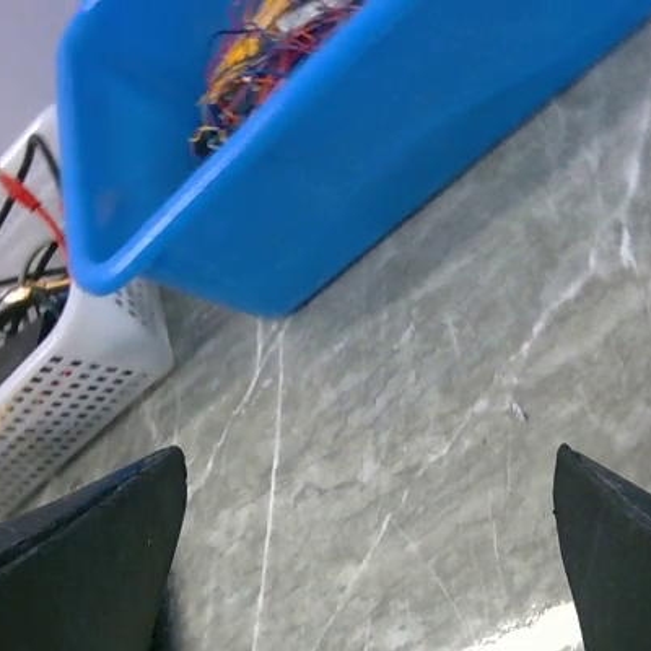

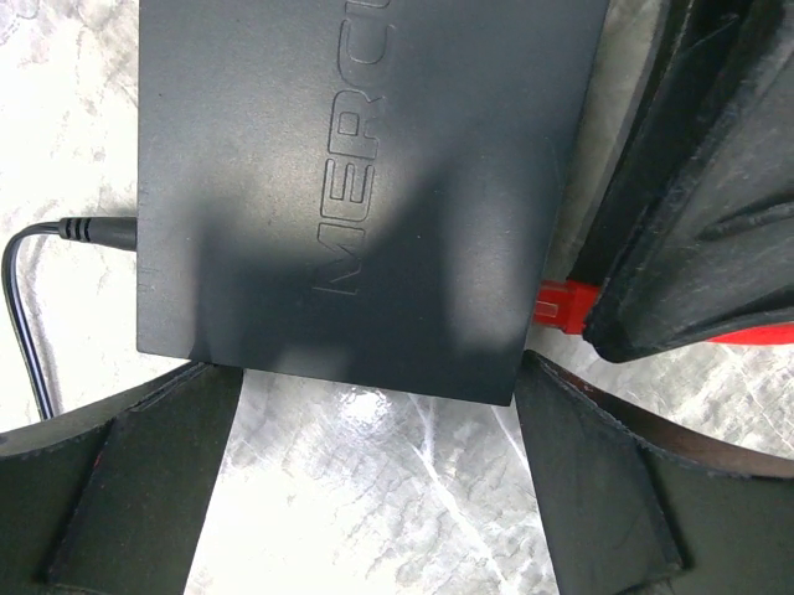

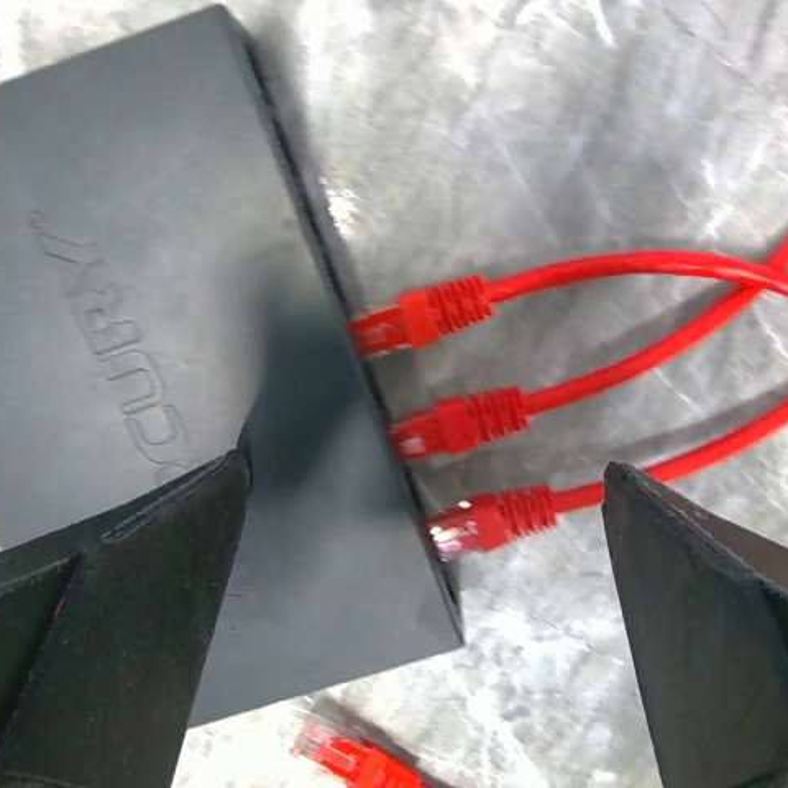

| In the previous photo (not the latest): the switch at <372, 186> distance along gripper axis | 1.0 cm. |
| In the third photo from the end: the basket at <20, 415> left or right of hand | Left. |
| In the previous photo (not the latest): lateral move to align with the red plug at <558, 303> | Right by 5.0 cm. |
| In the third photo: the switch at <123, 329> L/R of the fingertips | Left. |
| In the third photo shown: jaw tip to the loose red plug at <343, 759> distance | 10.6 cm. |
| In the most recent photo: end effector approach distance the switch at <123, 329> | 2.0 cm. |
